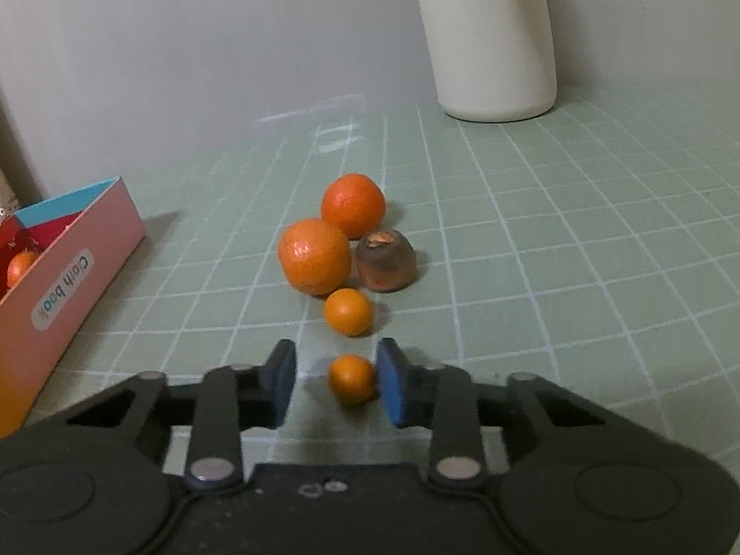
<question>A shout from the camera bounces off each object. Which of the cream jug at <487, 10> or the small orange at <351, 377> sends its echo back slower?
A) the small orange B) the cream jug</question>
<answer>B</answer>
<question>Looking from the bottom of the picture upward, is the small orange at <351, 377> seen earlier than the brown fruit at <384, 260>?
A) no B) yes</question>
<answer>B</answer>
<question>In pixel coordinates where y counts downward from the top row, which of the cream jug at <487, 10> or the brown fruit at <384, 260> has the larger y value?
A) the cream jug B) the brown fruit</question>
<answer>B</answer>
<question>Sliding a ruler held flat across the picture from its top edge downward, which of the small orange at <351, 377> or the cream jug at <487, 10> does the ruler reach first?
A) the small orange B) the cream jug</question>
<answer>B</answer>
